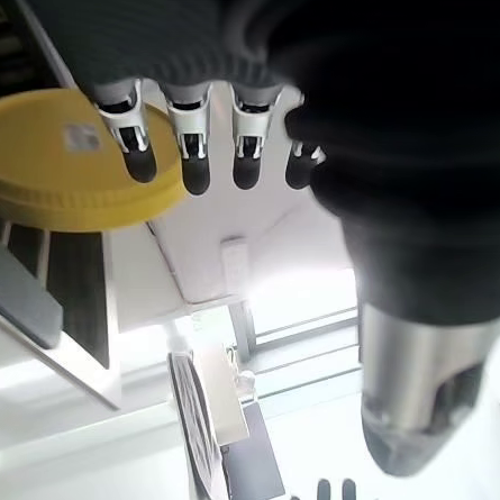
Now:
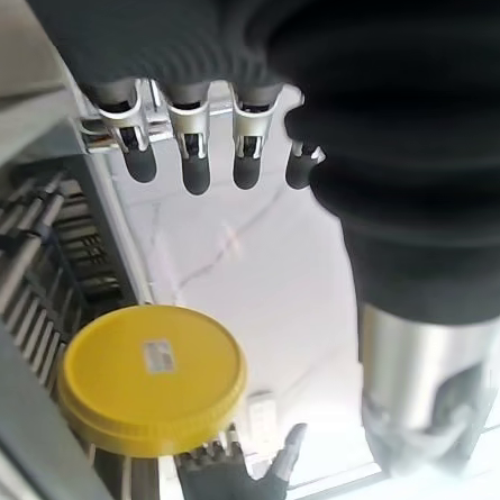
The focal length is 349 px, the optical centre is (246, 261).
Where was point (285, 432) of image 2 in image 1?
[259, 278]
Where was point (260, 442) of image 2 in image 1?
[233, 286]
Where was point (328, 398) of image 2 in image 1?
[302, 246]
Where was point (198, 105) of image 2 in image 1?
on the gripper
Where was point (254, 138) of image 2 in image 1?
on the gripper
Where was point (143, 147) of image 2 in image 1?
on the gripper
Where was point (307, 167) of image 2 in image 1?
on the gripper
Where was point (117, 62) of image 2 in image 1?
on the gripper
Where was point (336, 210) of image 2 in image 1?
on the gripper
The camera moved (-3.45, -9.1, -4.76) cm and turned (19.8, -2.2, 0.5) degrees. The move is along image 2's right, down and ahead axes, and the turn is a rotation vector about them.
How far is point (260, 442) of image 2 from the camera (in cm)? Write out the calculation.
Match in image 1: (233, 286)
Lens distortion: small
Corrected for the turn = (233, 286) rotated by (-19.8, 2.2, -0.5) degrees = (247, 416)
Disparity in y = 416 − 442 = -26 px
Pixels from centre = 416 − 261 = 155 px
Depth = (focal length × move down − pixels from centre × move ahead) ÷ disparity = (349 × (-9.1) − 155 × (-4.76)) ÷ (-26) = (-3175.9 − (-737.8)) ÷ (-26) = -2438.1 ÷ (-26) = 93.8 cm
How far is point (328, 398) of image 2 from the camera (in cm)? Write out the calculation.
Match in image 1: (302, 246)
Lens distortion: small
Corrected for the turn = (302, 246) rotated by (-19.8, 2.2, -0.5) degrees = (319, 370)
Disparity in y = 370 − 398 = -28 px
Pixels from centre = 370 − 261 = 109 px
Depth = (focal length × move down − pixels from centre × move ahead) ÷ disparity = (349 × (-9.1) − 109 × (-4.76)) ÷ (-28) = (-3175.9 − (-518.84)) ÷ (-28) = -2657.06 ÷ (-28) = 94.9 cm
